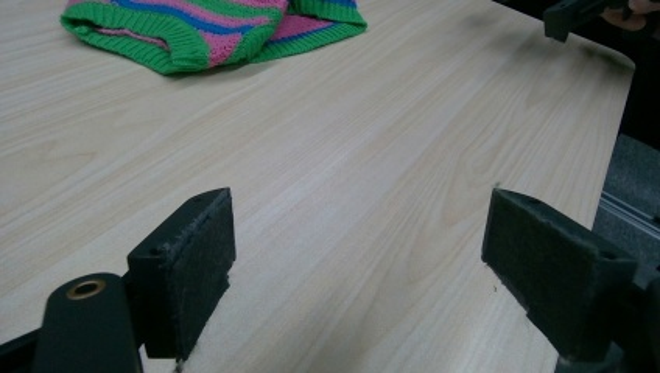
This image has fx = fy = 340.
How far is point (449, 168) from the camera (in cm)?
21.3
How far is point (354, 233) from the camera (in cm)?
17.3
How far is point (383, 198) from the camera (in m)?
0.190
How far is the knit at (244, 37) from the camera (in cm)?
25.6
